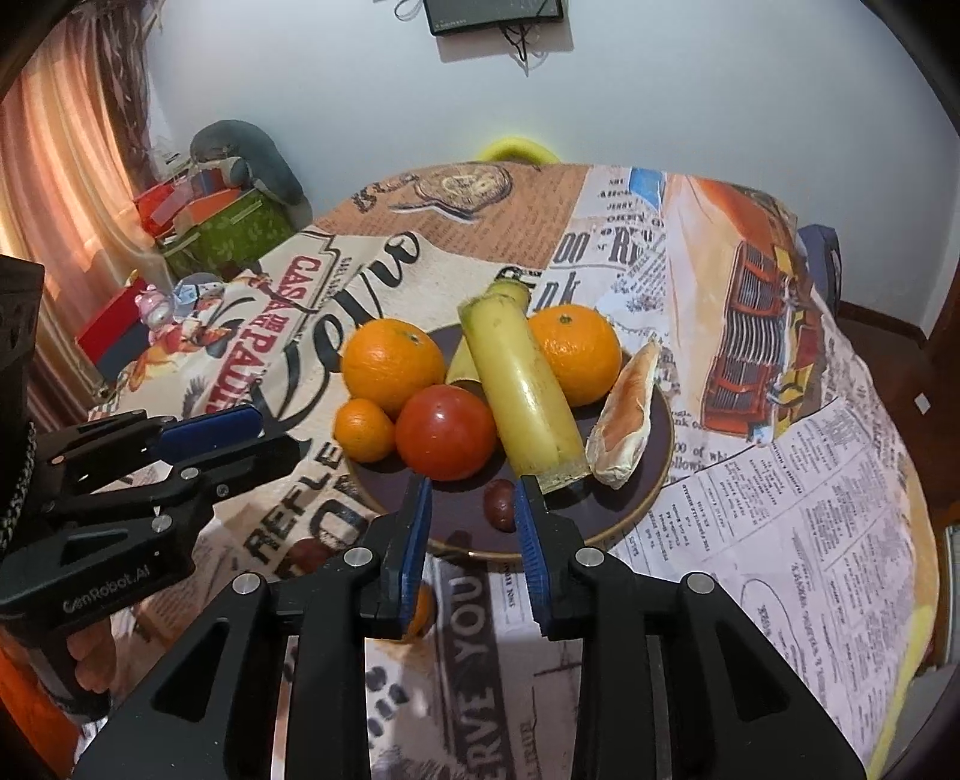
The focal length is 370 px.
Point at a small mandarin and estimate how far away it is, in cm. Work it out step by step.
Pixel: (363, 431)
Edge pixels: (342, 406), (385, 458)
Span in pixels = sqrt((385 - 342)^2 + (458 - 406)^2) = 67 px
Real span ≈ 3.4 cm
Depth = focal length * real span / span in pixels = 370 * 3.4 / 67 = 18.8 cm
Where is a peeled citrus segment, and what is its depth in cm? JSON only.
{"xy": [624, 417], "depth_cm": 16.8}
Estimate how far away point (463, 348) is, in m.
0.223
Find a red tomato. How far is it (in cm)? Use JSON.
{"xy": [446, 432], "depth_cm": 17.0}
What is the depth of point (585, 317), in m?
0.206
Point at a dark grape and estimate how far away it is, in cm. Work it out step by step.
Pixel: (501, 504)
Edge pixels: (498, 479), (498, 531)
Span in pixels = 531 - 479 = 52 px
Real span ≈ 2.4 cm
Depth = focal length * real span / span in pixels = 370 * 2.4 / 52 = 17.1 cm
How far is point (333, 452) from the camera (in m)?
0.228
